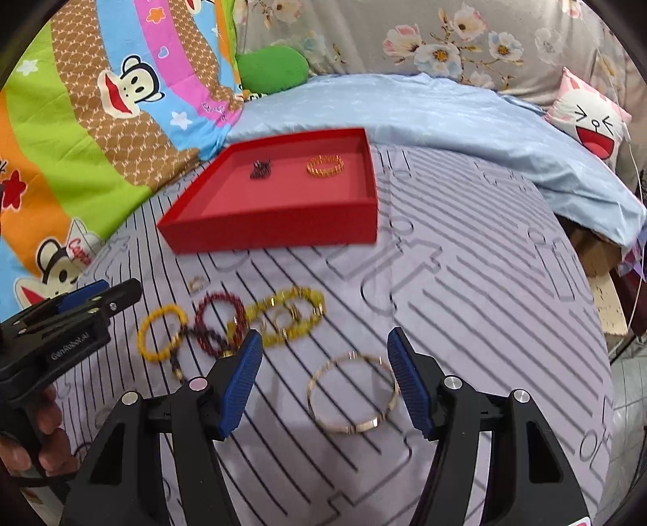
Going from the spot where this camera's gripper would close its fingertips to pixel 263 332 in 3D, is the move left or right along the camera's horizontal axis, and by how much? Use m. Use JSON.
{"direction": "left", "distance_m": 0.050}

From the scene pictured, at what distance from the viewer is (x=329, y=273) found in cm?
22.2

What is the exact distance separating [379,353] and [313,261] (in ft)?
0.346

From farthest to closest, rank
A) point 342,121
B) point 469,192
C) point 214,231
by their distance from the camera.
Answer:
point 342,121 > point 469,192 > point 214,231

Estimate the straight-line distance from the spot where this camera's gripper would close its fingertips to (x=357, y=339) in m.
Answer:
0.055

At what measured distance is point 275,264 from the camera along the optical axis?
0.237 m

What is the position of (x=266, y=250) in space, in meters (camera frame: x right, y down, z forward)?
(-0.060, -0.023, 0.251)

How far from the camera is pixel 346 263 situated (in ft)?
0.743

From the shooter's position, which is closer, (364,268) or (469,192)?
(364,268)

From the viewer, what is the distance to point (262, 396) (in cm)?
15.7

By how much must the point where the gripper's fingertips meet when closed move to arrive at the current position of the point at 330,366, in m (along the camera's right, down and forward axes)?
(0.003, 0.030, 0.038)

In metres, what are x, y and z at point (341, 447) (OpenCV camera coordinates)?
(0.010, 0.109, 0.129)

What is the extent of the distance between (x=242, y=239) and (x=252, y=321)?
0.087 m

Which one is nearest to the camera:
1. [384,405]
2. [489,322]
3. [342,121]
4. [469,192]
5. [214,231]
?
[384,405]

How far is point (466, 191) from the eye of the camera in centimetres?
28.5

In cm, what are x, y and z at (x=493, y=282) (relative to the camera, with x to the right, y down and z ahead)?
(15.1, 0.9, 18.9)

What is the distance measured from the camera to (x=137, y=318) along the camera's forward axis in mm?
215

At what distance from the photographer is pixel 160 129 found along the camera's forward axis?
15.77 inches

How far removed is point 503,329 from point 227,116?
2.469 feet

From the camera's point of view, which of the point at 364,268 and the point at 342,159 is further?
the point at 342,159

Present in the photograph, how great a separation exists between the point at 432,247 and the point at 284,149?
0.301m

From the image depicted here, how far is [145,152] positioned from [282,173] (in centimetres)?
33.4

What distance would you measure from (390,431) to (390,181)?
0.290 m

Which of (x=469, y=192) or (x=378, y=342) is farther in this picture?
(x=469, y=192)

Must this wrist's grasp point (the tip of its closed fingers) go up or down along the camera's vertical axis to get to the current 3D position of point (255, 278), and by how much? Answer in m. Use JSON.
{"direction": "up", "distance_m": 0.031}

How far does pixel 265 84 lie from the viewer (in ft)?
2.672

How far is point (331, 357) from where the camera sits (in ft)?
0.563
